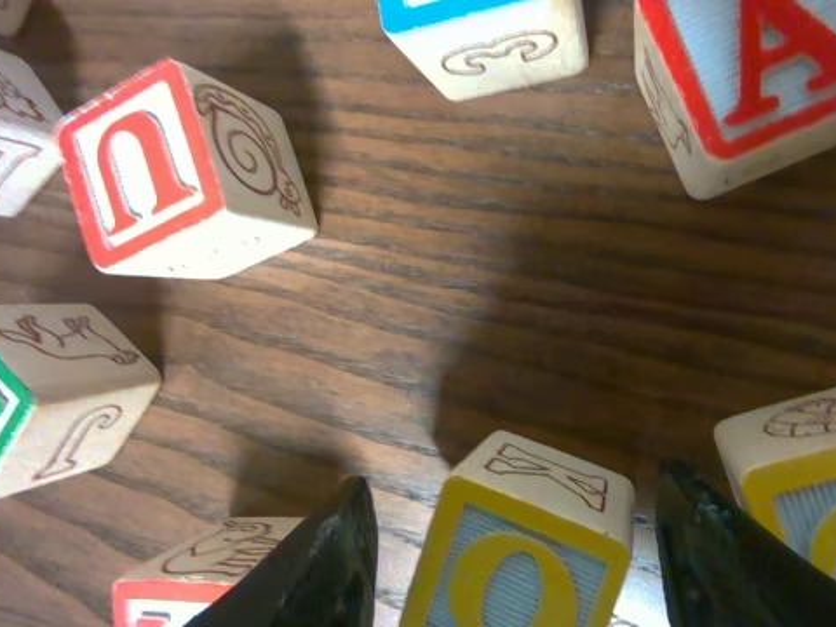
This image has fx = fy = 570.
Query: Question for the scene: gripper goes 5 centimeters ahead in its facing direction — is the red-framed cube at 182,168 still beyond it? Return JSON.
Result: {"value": false}
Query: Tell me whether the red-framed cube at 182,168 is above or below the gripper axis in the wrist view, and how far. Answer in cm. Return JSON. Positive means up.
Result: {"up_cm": 5.3}
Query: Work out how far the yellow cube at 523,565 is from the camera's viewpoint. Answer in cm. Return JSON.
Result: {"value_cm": 8.3}
